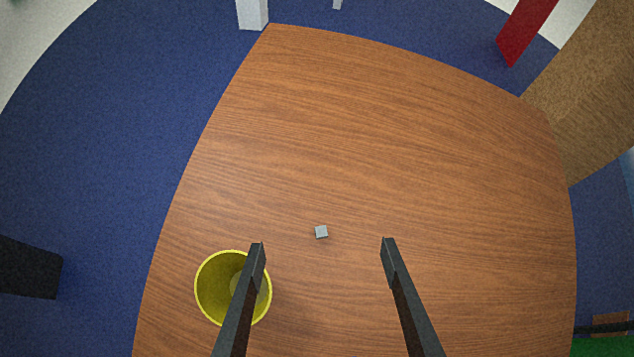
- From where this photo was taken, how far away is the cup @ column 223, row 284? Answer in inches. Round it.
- 12 inches
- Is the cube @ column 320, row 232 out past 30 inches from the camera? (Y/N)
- N
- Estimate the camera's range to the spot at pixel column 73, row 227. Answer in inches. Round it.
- 36 inches
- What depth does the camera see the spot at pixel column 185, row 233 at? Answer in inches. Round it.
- 14 inches
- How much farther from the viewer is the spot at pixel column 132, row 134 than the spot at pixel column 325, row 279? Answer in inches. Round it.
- 33 inches
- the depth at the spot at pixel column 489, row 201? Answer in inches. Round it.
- 16 inches
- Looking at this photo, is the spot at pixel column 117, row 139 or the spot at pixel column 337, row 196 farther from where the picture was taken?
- the spot at pixel column 117, row 139
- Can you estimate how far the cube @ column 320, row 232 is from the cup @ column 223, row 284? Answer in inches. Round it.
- 6 inches
